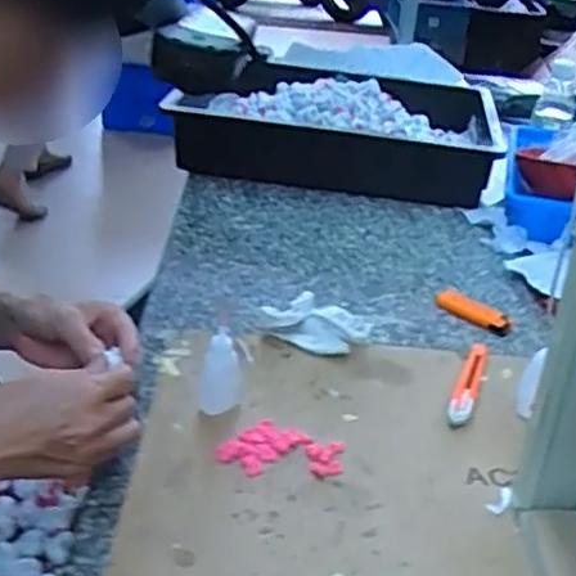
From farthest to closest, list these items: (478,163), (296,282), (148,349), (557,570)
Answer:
(478,163) → (296,282) → (148,349) → (557,570)

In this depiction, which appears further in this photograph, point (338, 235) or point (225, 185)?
point (225, 185)

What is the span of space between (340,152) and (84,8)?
0.59 meters

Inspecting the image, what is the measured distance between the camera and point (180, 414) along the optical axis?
636 mm

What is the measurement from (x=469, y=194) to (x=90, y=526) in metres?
0.69

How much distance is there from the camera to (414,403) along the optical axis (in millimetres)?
665

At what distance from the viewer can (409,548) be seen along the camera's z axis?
0.54m

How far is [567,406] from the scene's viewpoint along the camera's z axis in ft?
1.67

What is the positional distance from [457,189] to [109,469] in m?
0.65

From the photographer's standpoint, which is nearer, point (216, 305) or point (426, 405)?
point (426, 405)

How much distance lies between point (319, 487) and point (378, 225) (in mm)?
476

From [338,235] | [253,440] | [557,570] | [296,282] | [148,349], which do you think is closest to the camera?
[557,570]

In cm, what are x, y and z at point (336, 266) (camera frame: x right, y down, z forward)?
(5.4, -2.4, 89.5)

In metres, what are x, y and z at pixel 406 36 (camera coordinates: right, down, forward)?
(0.264, -0.559, 1.751)

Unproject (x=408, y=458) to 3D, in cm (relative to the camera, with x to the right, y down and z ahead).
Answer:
(9.1, 12.8, 60.8)

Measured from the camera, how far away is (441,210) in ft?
3.48

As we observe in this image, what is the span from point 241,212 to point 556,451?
578 millimetres

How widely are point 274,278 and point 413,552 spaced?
15.40 inches

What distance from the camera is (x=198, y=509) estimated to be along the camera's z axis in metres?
0.55

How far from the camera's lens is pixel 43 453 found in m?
0.53

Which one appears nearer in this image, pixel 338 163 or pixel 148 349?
pixel 148 349

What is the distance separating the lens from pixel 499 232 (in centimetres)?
96.4

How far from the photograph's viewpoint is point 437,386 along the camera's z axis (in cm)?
68.4
